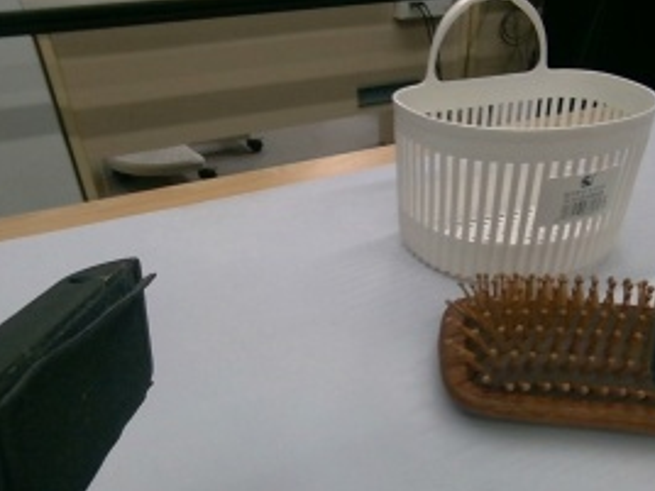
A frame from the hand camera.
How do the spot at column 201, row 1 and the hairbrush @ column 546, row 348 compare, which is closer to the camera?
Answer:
hairbrush @ column 546, row 348
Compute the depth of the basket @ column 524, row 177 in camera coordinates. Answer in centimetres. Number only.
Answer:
27.8
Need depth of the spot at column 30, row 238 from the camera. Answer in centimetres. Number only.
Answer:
40.8
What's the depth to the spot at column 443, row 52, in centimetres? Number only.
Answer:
160.3
